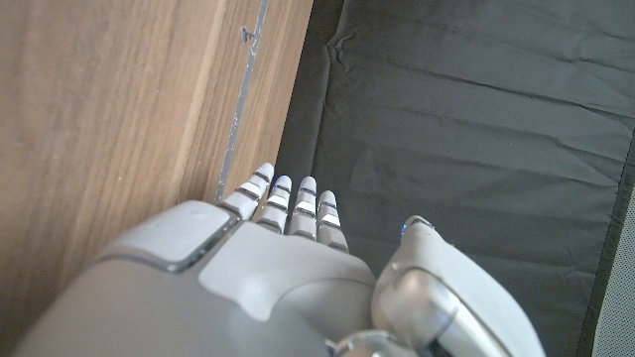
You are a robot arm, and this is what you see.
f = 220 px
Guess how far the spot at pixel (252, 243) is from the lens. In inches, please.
2.8 in
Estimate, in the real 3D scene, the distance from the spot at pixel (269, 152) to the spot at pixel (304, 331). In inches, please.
14.7 in
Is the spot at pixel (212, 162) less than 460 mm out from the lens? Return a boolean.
true
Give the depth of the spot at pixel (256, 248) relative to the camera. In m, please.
0.069 m
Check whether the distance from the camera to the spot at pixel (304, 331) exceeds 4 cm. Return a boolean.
true
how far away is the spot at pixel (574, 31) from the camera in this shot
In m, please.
0.514 m
